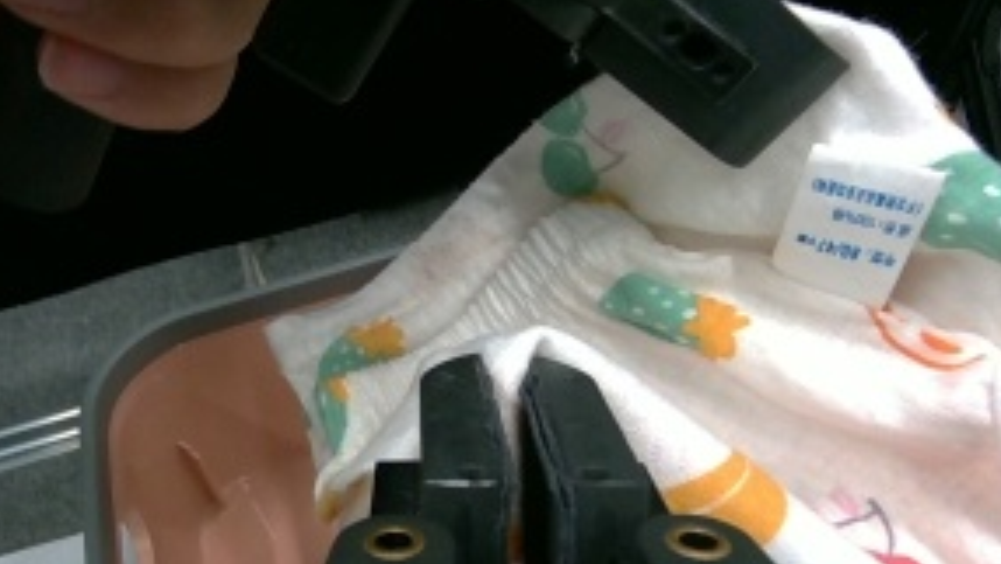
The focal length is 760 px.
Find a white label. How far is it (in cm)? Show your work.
Position in the image: (862, 201)
Endpoints: (831, 293), (878, 161)
Size in pixels = sqrt((878 - 831)**2 + (293 - 161)**2) = 140 px
Actual size ~ 2.1 cm
Depth = focal length * actual size / size in pixels = 760 * 2.1 / 140 = 11.4 cm
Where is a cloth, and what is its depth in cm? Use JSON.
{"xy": [887, 432], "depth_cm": 9.7}
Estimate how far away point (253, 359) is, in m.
0.267
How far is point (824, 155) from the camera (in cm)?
11.7
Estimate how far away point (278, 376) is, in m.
0.276
